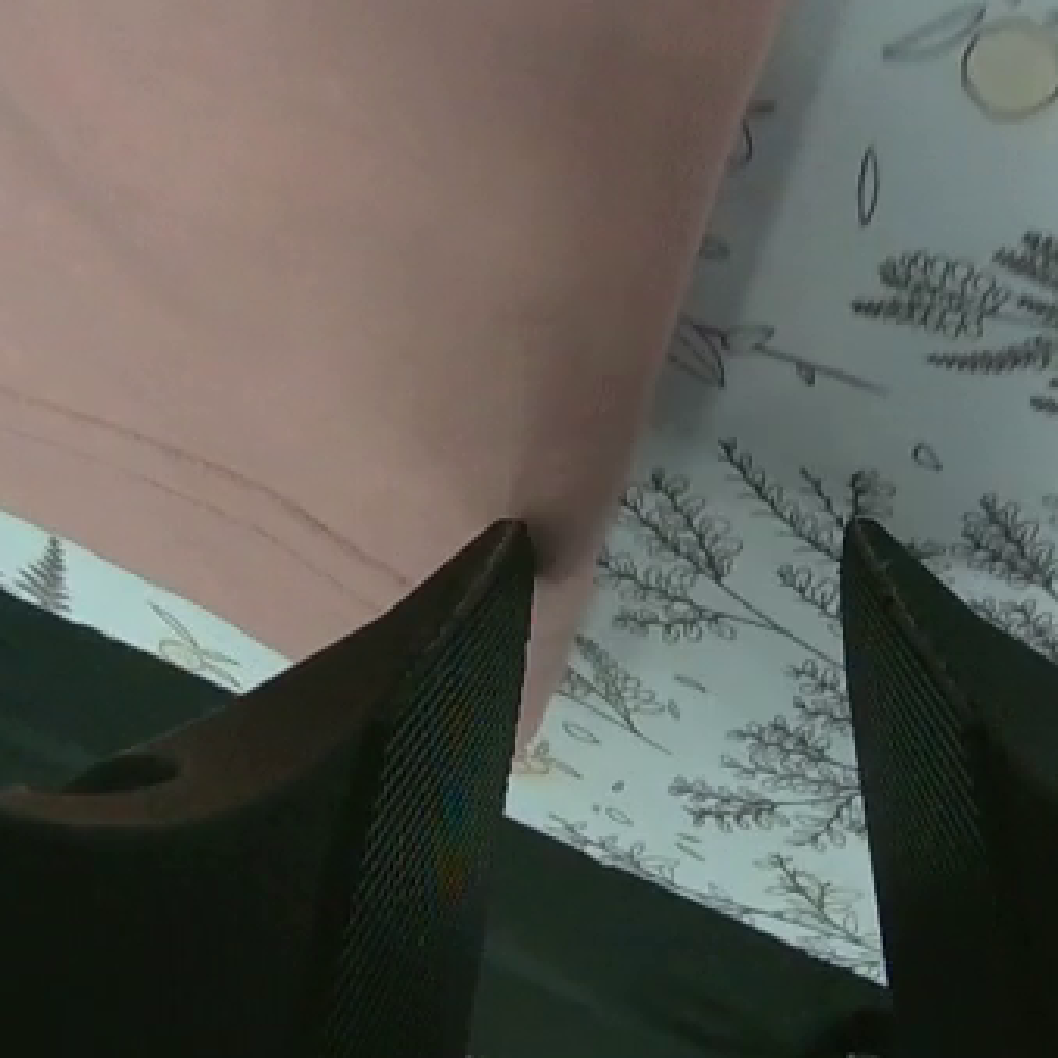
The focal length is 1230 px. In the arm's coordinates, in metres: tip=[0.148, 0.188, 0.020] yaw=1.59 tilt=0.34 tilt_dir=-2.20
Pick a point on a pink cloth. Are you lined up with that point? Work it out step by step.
Pink cloth: pixel (232, 29)
Where the gripper would land: (703, 495)
Gap right in the picture ≈ -0.051 m
Gap up in the picture ≈ 0.057 m
Picture right, in the arm's axes = (cos(yaw), sin(yaw)) = (cos(1.59), sin(1.59)) = (-0.019, 1.000)
Picture up, in the arm's axes = (-sin(yaw), cos(yaw)) = (-1.000, -0.019)
Move = gap right · picture right + gap up · picture up = -0.051 · (-0.019, 1.000) + 0.057 · (-1.000, -0.019) = (-0.056, -0.052) m
Goal = tip + move = (0.148, 0.188) + (-0.056, -0.052) = (0.092, 0.136) m
Distance to move = √((-0.056)² + (-0.052)²) = 0.076 m
Lined up (within 0.02 m)? 0.076 ≥ 0.02, so no
